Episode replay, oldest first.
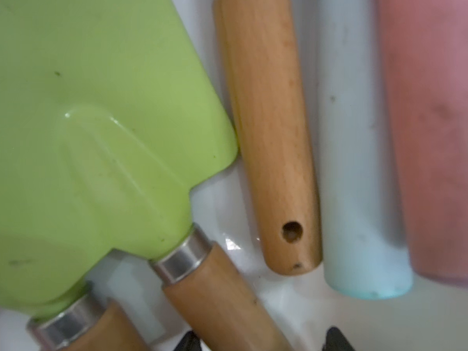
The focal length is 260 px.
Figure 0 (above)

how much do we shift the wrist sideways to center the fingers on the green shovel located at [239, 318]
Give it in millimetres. left by 8
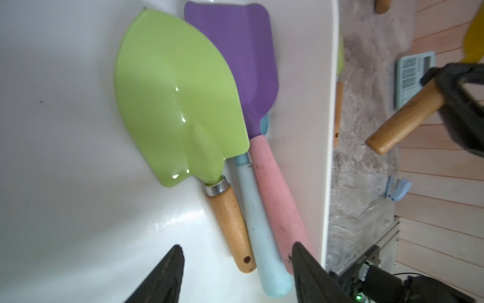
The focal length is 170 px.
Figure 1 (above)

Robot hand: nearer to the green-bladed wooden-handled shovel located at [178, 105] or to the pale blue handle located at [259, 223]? pale blue handle
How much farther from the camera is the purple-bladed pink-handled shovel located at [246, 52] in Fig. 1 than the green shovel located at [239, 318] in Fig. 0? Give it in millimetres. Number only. 51
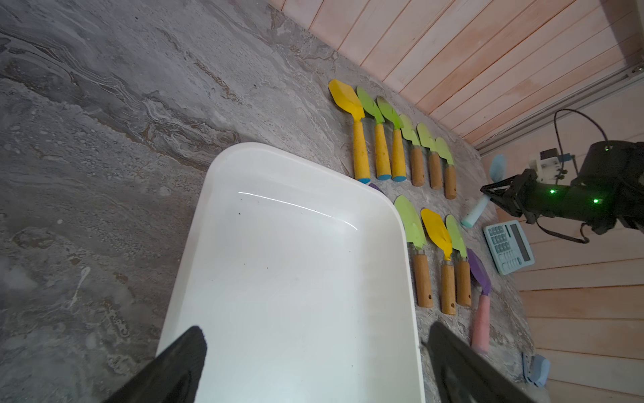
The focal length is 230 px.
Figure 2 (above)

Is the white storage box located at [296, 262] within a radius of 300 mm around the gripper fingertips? Yes.
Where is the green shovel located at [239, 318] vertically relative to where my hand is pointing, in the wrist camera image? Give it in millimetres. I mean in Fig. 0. up by 15
